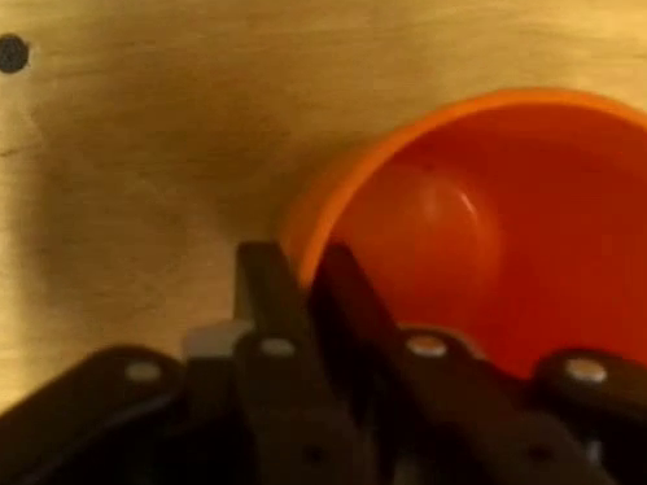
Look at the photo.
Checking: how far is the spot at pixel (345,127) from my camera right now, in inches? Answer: ~9.5in
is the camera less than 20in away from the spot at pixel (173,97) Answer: Yes
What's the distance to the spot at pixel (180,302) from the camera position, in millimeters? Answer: ~241mm
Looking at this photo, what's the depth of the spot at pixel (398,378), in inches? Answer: ~5.0in
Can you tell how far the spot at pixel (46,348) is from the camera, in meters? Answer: ~0.235m
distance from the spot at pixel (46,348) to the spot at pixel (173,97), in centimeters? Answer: ~7.1cm
